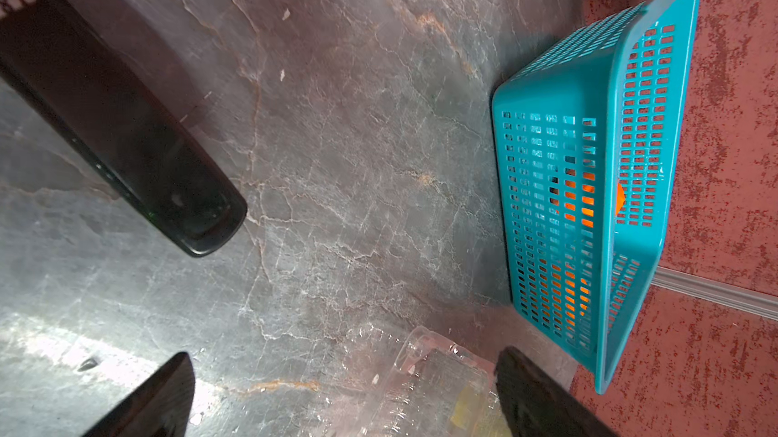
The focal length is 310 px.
What's the horizontal offset of the teal basket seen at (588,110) from the tool tip in this view? -> Estimate: 17.3 cm right.
In the wrist-mounted camera's frame, is an up or a down shift needed to point at the teal basket? -> That's a move up.
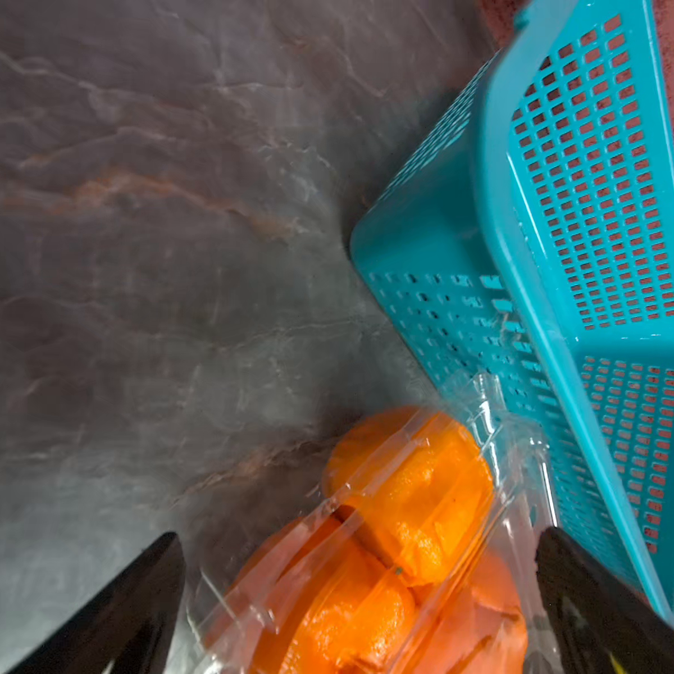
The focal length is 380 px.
What's the horizontal offset of the orange seen at (419,495) from the tool tip in this view? -> Estimate: 2.3 cm right.
In the wrist-mounted camera's frame, is an up or a down shift needed to point at the teal basket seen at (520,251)? -> That's a move up.
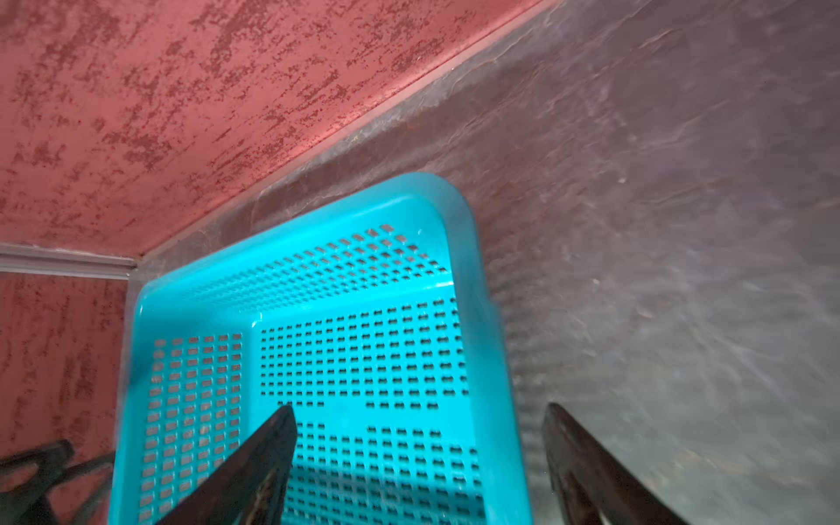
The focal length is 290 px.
What's the horizontal offset of the teal basket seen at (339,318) from the tool tip in this view? -> Estimate: 7.8 cm left.
